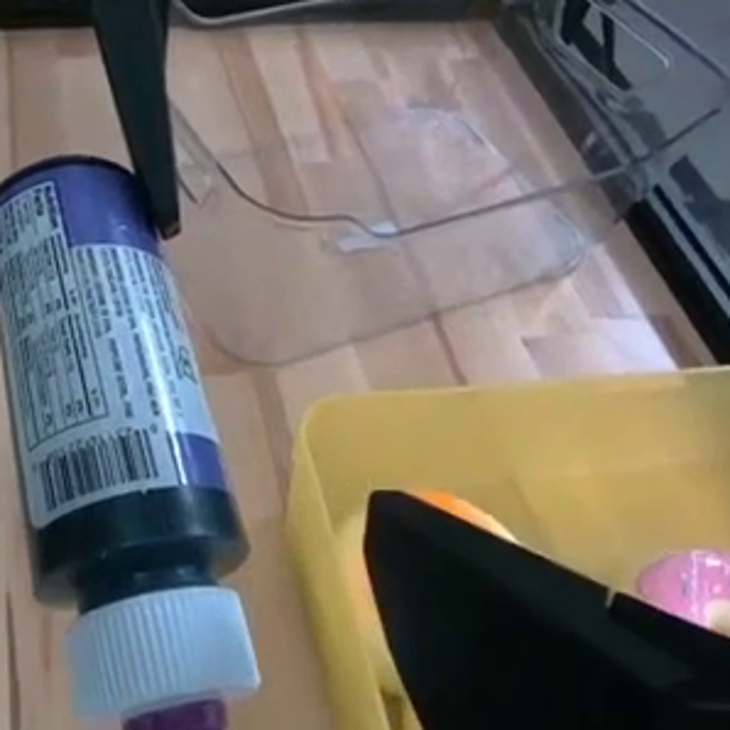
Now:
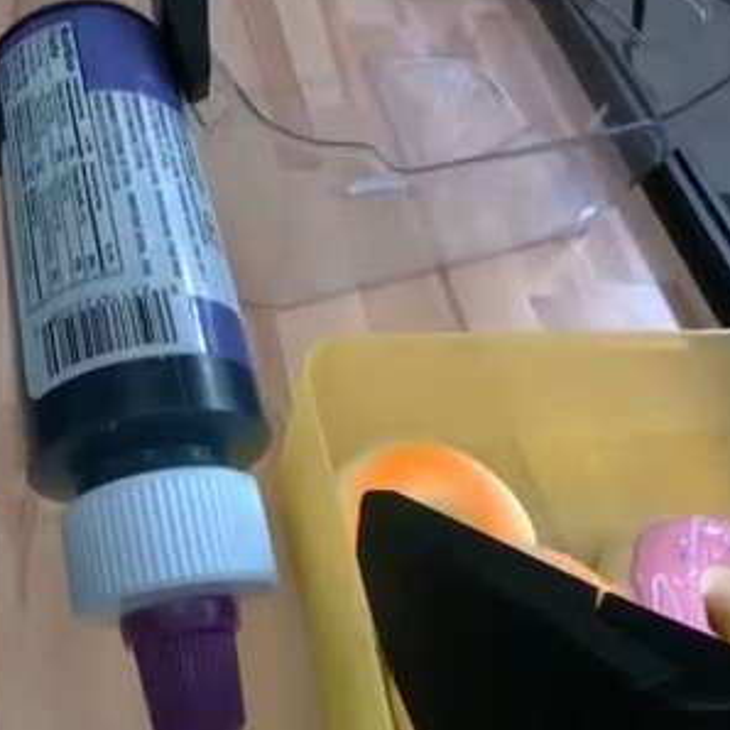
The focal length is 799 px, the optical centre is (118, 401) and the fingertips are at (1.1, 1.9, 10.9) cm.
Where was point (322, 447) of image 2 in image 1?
[321, 507]
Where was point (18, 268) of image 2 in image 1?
[16, 404]
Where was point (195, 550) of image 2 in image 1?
[184, 664]
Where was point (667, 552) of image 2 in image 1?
[669, 588]
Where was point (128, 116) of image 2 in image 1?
[107, 267]
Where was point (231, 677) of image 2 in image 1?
out of view
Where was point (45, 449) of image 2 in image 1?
[47, 573]
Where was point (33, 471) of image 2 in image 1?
[39, 588]
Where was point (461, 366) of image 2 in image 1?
[459, 418]
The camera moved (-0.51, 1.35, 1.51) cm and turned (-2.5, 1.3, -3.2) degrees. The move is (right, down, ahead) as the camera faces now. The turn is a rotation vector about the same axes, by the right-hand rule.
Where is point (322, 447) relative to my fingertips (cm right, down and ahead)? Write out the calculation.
Same point in image 1: (321, 507)
Lens distortion: small
Without the rotation = (321, 507) rotated by (2.5, -1.3, 3.2) degrees = (296, 482)
Shift in y = 482 − 447 = 35 px
Pixels from centre = 482 − 401 = 81 px
Depth = (focal length × move down − pixels from centre × move ahead) / shift = (799 × 1.35 − 81 × 1.51) / 35 = (1078.65 − 122.31) / 35 = 956.34 / 35 = 27.3 cm
Right of the camera = (x − centre x) × depth / focal length = (322 − 118) × 27.3 / 799 = 7.0 cm
Down from the camera = (y − centre y) × depth / focal length = (447 − 401) × 27.3 / 799 = 1.6 cm
From the fingertips = (right, down, depth) − fingertips = (7.0, 1.6, 27.3) − (1.1, 1.9, 10.9) = (5.9, -0.3, 16.4) cm
Between the fingers? no
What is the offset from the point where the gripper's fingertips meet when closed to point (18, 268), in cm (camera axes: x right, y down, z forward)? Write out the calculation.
Same point in image 1: (16, 404)
Lens distortion: small
Without the rotation = (16, 404) rotated by (2.5, -1.3, 3.2) degrees = (-2, 363)
Shift in y = 363 − 268 = 95 px
Pixels from centre = 363 − 401 = -38 px
Depth = (focal length × move down − pixels from centre × move ahead) / shift = (799 × 1.35 − (-38) × 1.51) / 95 = (1078.65 − (-57.38)) / 95 = 1136.03 / 95 = 12.0 cm
Right of the camera = (x − centre x) × depth / focal length = (18 − 118) × 12.0 / 799 = -1.5 cm
Down from the camera = (y − centre y) × depth / focal length = (268 − 401) × 12.0 / 799 = -2.0 cm
From the fingertips = (right, down, depth) − fingertips = (-1.5, -2.0, 12.0) − (1.1, 1.9, 10.9) = (-2.6, -3.9, 1.1) cm
Between the fingers? no
